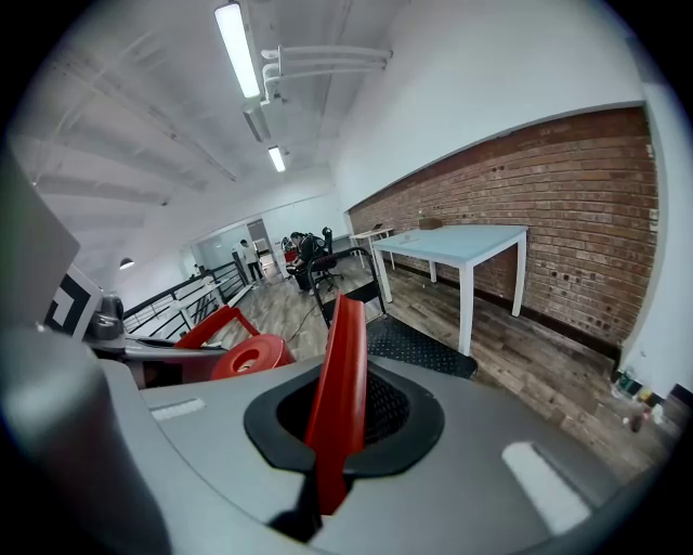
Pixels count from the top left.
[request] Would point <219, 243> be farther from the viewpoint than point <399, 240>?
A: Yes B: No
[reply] A
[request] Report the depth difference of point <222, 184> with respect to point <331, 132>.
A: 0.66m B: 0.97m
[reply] B
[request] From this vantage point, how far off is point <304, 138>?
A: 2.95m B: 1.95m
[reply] A
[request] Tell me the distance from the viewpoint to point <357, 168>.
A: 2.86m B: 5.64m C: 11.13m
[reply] A
